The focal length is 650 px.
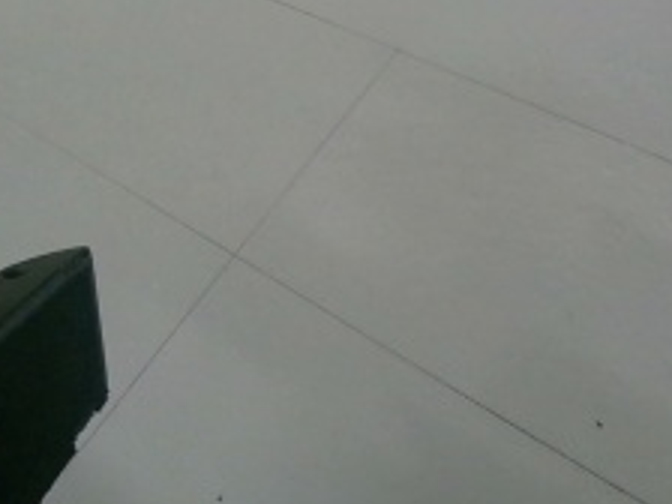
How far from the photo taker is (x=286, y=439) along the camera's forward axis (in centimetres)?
17.7

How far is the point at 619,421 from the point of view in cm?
16.5

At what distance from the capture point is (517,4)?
22.9cm

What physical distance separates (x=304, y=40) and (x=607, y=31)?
106 mm

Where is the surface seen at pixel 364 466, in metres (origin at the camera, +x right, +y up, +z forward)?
(0.008, -0.056, 0.171)

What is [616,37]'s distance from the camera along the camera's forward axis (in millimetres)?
216

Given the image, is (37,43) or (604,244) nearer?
(604,244)

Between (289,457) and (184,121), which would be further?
(184,121)

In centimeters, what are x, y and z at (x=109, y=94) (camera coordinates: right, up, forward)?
(-8.3, 5.8, 24.1)

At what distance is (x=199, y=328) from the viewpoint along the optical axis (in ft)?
0.639

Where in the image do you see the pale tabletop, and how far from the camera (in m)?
(496, 106), 0.212 m

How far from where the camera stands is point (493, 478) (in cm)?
16.4

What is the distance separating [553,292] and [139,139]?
14.7cm

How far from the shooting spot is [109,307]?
20.3cm

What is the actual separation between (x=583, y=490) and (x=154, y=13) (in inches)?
8.83

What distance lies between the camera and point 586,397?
16.9 cm

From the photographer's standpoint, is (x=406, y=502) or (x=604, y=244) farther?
(x=604, y=244)

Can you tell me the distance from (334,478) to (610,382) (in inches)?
3.00
